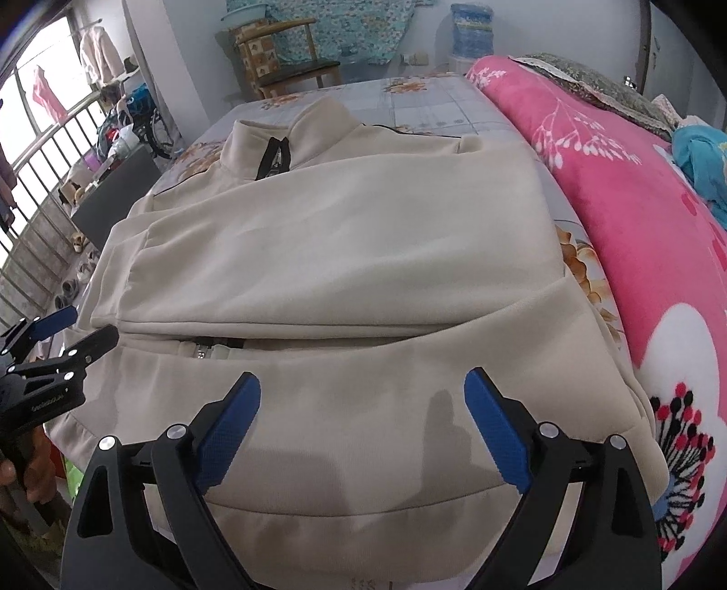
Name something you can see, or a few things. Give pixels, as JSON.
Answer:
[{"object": "pink flowered quilt", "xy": [636, 227]}, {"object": "blue garment", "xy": [700, 159]}]

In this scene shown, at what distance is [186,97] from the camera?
3.512ft

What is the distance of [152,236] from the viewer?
22.7 cm

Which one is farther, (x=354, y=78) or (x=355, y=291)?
(x=354, y=78)

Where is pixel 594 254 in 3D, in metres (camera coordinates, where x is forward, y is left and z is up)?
(0.151, -0.173, 0.034)

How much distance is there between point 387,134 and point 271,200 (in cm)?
14.8

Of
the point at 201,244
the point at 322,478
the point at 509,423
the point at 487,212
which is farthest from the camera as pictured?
the point at 201,244

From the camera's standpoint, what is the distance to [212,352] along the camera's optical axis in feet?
0.52

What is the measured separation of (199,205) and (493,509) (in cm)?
33.0

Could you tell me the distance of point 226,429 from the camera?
78 millimetres

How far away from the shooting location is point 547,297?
11.9cm

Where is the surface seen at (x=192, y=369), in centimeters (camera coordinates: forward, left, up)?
(14.9, 10.5, -4.3)

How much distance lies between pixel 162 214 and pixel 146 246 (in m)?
0.06

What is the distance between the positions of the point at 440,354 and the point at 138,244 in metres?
0.30

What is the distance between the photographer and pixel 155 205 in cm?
27.9

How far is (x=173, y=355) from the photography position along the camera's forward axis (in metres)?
0.16

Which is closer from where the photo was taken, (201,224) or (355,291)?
(355,291)

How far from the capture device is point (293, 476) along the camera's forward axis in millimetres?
117
